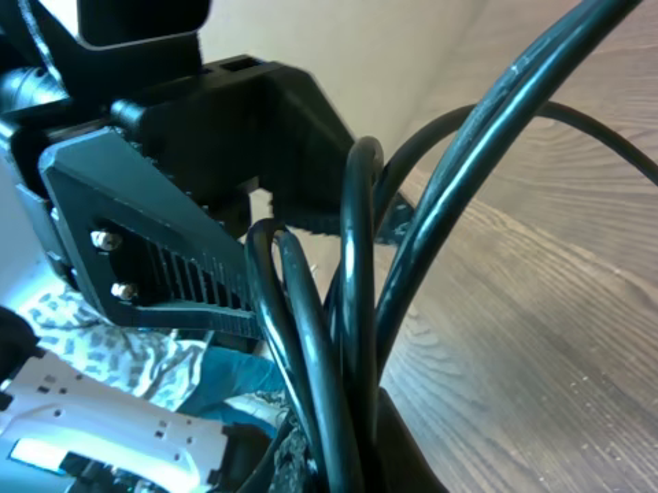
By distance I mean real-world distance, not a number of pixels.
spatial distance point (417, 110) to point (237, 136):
0.838 meters
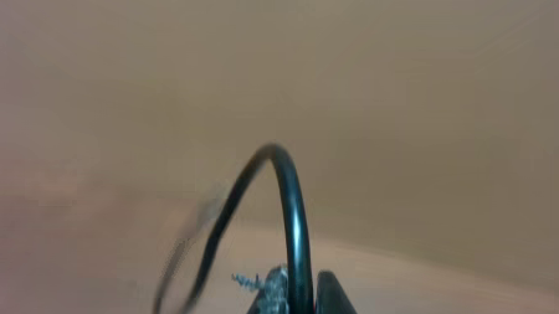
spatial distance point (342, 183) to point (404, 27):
0.260 meters
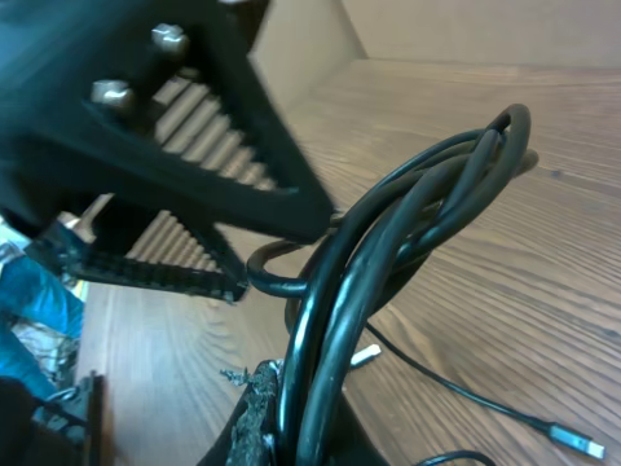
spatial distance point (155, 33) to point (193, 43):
0.010 meters
